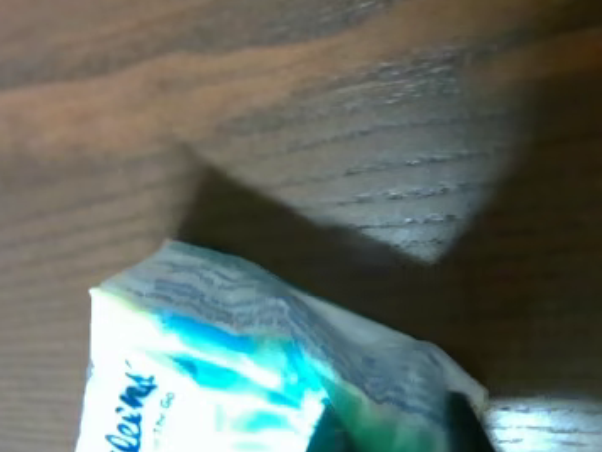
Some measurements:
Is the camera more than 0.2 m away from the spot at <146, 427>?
No
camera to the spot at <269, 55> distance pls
Depth: 0.095 m.
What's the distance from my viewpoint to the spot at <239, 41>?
0.097 m from the camera.
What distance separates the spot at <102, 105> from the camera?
I'd say 0.117 m.
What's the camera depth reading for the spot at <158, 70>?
The depth is 0.108 m.
